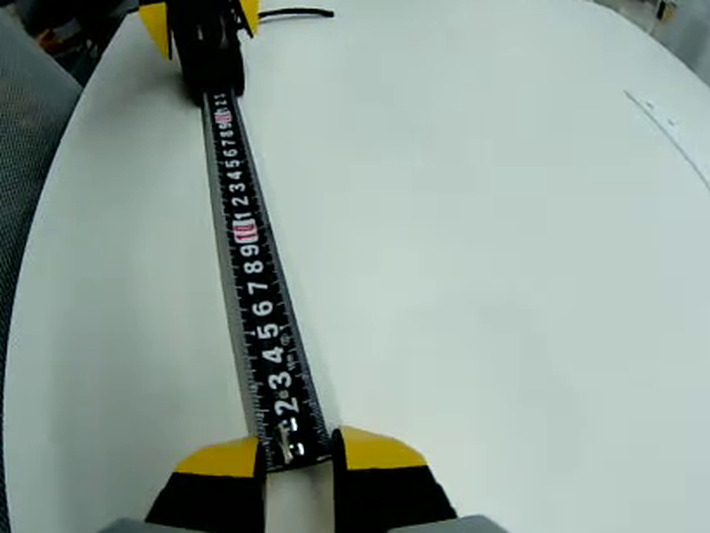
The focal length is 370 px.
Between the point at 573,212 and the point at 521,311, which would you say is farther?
the point at 573,212

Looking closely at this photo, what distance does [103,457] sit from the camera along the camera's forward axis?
111 millimetres

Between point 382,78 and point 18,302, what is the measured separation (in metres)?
0.298

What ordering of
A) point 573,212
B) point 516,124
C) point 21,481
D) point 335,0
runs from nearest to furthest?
point 21,481
point 573,212
point 516,124
point 335,0

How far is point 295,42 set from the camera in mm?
298

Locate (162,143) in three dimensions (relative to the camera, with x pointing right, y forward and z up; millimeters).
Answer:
(-128, 214, 85)

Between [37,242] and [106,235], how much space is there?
0.193ft

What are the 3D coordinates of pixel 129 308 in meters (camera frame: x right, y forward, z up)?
(-0.106, 0.149, -0.020)

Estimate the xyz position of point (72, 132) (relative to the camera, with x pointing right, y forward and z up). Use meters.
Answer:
(-0.236, 0.227, 0.116)

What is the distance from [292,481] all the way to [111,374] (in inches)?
3.63

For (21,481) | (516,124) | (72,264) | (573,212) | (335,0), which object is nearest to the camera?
(21,481)

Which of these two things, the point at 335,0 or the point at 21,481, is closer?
the point at 21,481

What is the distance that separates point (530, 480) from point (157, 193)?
0.239 meters

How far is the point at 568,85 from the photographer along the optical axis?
0.291m

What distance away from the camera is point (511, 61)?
303 millimetres

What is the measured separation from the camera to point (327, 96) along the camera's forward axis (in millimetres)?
243

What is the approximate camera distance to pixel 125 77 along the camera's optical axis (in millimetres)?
274

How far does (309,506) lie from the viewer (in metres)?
0.113

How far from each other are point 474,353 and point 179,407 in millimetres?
125

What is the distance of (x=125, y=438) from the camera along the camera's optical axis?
4.64 inches

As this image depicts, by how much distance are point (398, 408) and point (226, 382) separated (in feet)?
0.227

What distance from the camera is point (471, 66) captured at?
11.22 inches

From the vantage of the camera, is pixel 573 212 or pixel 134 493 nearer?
pixel 134 493
